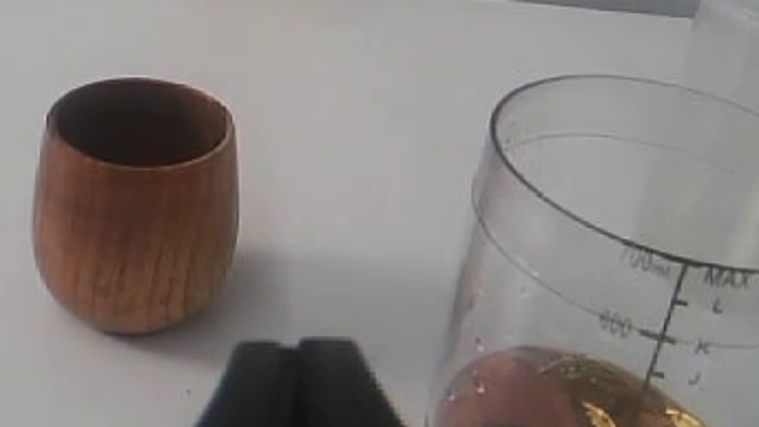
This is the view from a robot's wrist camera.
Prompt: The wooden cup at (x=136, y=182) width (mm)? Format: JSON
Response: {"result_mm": 67}

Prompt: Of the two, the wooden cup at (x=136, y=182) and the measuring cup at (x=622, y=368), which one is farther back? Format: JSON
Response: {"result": "wooden cup"}

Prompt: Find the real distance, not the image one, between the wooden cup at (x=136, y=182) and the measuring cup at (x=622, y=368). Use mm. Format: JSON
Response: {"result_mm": 163}

